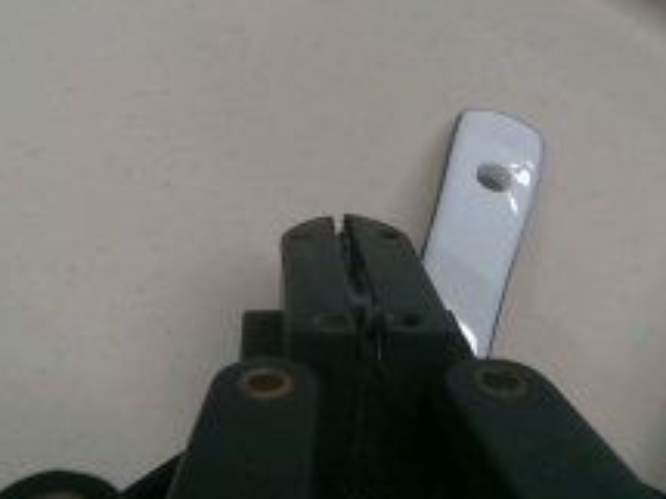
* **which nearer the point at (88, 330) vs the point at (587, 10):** the point at (88, 330)
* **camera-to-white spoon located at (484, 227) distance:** 131 mm
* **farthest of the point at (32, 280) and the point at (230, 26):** the point at (230, 26)
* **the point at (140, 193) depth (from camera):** 129 mm
